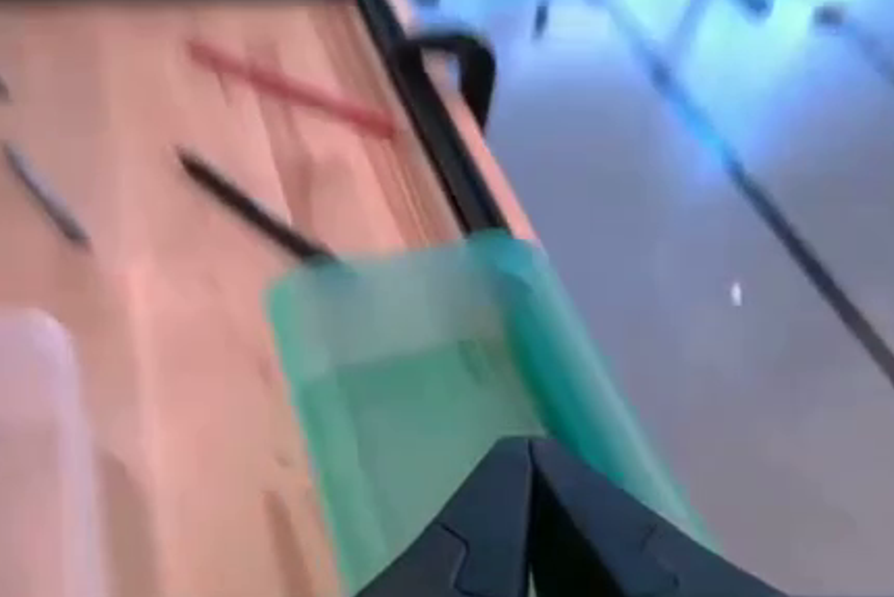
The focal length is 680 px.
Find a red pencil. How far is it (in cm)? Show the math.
Pixel: (271, 80)
Endpoints: (188, 48), (396, 131)
Apparent size = √((396 - 188)² + (131 - 48)²) = 224 px
Actual size ≈ 16.0 cm
Distance = focal length · actual size / apparent size = 680 · 16.0 / 224 = 48.6 cm
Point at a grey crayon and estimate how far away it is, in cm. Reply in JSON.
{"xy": [38, 190], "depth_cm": 36.5}
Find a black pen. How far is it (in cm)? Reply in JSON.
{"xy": [306, 250], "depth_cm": 37.5}
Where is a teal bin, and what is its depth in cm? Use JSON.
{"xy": [441, 360], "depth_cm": 35.0}
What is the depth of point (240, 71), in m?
0.461
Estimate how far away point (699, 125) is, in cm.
214.2
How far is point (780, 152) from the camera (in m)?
2.122
